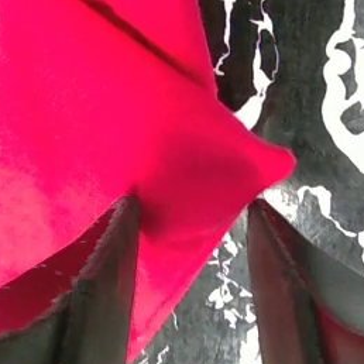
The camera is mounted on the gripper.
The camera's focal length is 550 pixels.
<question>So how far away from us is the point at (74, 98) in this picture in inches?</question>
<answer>5.8 inches</answer>
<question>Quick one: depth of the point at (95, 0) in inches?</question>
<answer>5.6 inches</answer>
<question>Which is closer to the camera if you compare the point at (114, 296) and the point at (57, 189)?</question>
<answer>The point at (114, 296)</answer>
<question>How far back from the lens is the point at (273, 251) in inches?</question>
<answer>4.2 inches</answer>
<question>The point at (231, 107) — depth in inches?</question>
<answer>6.5 inches</answer>
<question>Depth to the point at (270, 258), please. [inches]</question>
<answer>4.3 inches</answer>
